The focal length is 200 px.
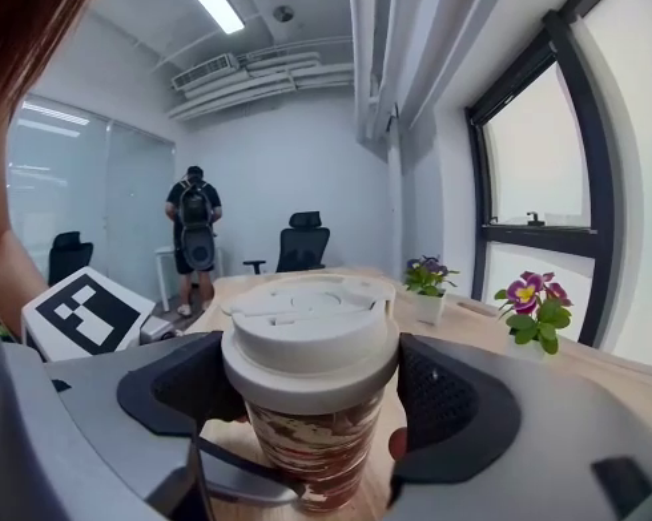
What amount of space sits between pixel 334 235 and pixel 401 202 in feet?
2.998

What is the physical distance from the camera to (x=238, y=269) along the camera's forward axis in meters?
2.721

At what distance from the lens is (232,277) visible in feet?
3.015

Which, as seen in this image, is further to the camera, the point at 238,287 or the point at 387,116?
the point at 387,116

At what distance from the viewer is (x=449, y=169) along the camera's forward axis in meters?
1.196

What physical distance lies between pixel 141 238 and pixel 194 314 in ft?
4.228

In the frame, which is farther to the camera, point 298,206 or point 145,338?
point 298,206

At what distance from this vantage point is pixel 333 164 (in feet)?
7.682

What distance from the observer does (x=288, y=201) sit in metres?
2.484

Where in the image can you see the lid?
(310, 332)

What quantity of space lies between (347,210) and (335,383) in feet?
8.056

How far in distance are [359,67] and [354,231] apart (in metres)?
1.745

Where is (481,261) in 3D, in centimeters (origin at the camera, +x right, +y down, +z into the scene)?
(109.0, 2.5, 124.8)

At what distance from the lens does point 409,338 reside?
0.275 ft

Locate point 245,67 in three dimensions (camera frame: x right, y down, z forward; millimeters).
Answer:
(-975, -2429, 1739)

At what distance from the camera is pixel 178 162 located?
2560 mm

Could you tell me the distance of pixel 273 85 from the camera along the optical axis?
6.317ft

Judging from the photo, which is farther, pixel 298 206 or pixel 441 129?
pixel 298 206

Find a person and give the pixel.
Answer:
[192, 219]
